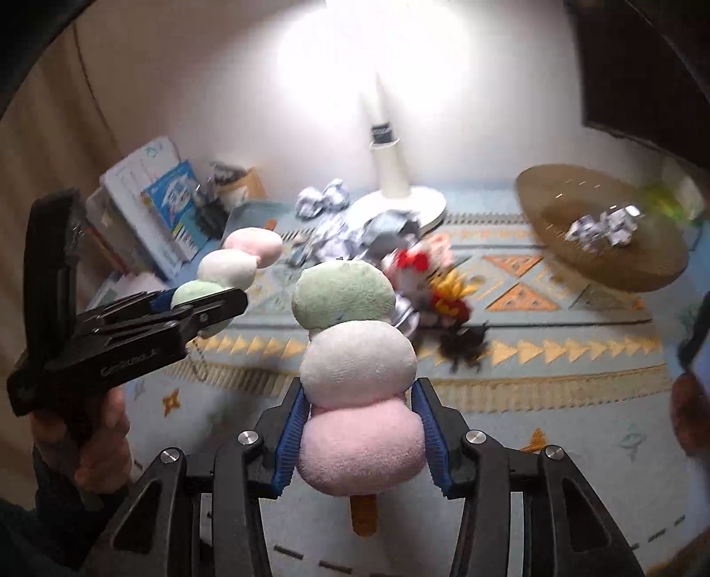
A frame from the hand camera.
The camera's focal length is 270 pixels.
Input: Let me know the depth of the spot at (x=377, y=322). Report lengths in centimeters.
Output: 11.7
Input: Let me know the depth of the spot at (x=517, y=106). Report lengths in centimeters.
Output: 29.0
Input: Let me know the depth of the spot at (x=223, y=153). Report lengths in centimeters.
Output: 47.3
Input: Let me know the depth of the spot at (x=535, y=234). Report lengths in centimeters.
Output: 31.5
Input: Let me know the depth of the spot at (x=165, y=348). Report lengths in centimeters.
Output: 10.5
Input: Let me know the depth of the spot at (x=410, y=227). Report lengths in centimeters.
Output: 26.6
